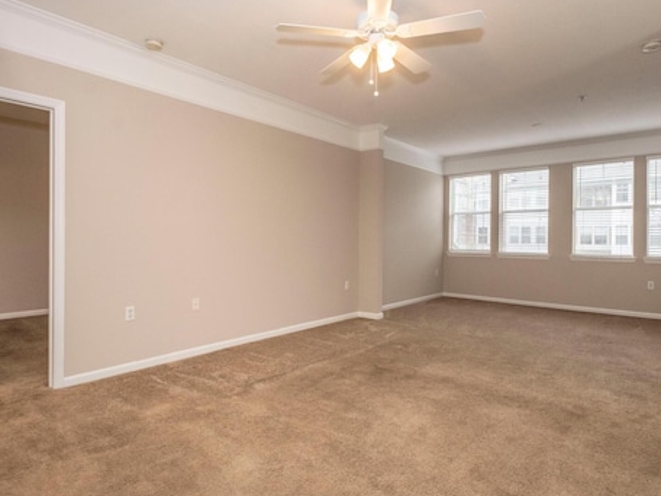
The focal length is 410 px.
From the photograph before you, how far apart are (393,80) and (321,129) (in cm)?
149

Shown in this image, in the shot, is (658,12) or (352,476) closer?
(352,476)

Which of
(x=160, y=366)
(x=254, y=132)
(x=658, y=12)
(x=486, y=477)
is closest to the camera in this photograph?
(x=486, y=477)

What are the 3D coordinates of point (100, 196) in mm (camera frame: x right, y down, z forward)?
(-1866, -419, 3352)

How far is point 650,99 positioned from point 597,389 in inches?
138

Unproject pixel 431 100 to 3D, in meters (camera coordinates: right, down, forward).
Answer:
(1.16, -1.70, 4.74)

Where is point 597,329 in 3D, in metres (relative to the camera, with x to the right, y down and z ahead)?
(3.47, 1.06, 5.33)

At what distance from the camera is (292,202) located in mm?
5039

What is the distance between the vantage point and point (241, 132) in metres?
4.43

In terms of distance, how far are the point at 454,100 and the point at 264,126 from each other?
7.24ft

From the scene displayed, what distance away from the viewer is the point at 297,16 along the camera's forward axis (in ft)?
9.63

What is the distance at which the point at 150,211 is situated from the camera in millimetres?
3675

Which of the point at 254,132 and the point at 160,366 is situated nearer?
the point at 160,366

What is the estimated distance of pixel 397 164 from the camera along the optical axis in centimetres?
695

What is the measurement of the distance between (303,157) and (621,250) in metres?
5.12

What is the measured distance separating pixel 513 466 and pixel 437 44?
9.87 feet

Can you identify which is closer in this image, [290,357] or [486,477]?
[486,477]

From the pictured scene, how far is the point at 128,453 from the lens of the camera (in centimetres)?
227

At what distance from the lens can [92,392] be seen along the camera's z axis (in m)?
3.10

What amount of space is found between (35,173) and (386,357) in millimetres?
5580

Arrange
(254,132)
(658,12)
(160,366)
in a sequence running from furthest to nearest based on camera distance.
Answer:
(254,132) → (160,366) → (658,12)

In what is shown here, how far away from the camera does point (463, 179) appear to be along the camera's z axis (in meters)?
8.09

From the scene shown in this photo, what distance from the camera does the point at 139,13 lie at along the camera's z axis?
2.94m
